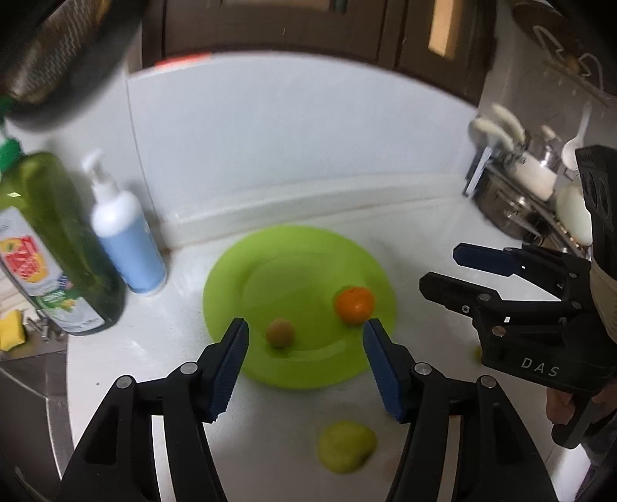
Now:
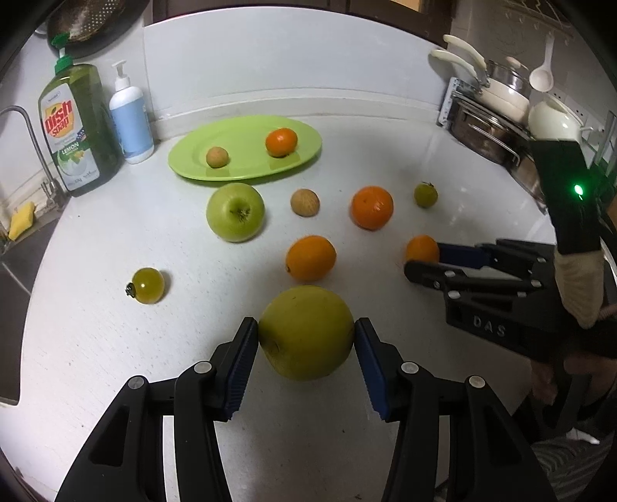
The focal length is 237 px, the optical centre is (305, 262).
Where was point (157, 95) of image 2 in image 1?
[157, 189]
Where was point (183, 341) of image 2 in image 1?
out of view
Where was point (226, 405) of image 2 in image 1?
on the gripper
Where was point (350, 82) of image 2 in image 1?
[394, 165]
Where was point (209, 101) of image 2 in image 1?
[231, 198]
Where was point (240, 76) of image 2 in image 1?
[272, 164]
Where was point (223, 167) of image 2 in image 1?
[289, 344]
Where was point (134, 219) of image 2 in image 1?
hidden
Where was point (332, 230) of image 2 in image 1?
hidden
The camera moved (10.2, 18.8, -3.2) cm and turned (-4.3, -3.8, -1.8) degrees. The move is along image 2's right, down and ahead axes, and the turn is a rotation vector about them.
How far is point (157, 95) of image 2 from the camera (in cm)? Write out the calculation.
Match in image 1: (157, 189)
Lens distortion: too large to triangulate
Depth ≈ 29.2 cm
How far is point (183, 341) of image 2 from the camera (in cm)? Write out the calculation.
Match in image 1: out of view, so can't triangulate
Depth ≈ 14.5 cm
